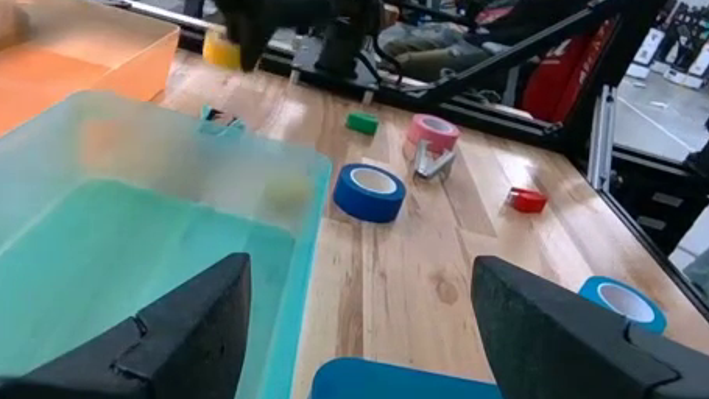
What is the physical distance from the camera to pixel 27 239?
0.924 ft

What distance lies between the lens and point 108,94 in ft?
1.081

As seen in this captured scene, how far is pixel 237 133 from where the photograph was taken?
1.157ft

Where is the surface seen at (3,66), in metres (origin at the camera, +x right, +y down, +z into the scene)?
(-0.359, -0.137, 0.488)

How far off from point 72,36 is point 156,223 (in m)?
0.362

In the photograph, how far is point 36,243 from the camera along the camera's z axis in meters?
0.282

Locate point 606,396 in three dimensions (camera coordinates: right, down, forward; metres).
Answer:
(0.033, 0.026, 0.068)

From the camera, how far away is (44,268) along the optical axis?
0.880 ft

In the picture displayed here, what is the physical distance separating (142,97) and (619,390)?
503 millimetres

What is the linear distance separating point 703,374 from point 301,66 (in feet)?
2.303

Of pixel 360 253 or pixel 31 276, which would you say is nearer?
pixel 31 276

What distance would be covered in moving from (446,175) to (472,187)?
0.099 ft

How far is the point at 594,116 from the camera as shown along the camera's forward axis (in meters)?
0.748

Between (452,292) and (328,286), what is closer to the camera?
(328,286)

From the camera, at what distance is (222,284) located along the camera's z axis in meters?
0.087

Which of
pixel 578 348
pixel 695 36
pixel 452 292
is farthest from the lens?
pixel 695 36

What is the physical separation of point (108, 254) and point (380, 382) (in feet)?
0.595

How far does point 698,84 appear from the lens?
3.562m

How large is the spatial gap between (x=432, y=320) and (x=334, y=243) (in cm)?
8.9

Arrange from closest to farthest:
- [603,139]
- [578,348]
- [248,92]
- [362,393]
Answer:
[578,348]
[362,393]
[248,92]
[603,139]

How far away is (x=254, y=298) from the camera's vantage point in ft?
0.985

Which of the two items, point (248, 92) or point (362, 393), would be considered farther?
point (248, 92)

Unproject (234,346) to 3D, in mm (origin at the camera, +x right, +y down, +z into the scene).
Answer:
(-22, 27, 90)
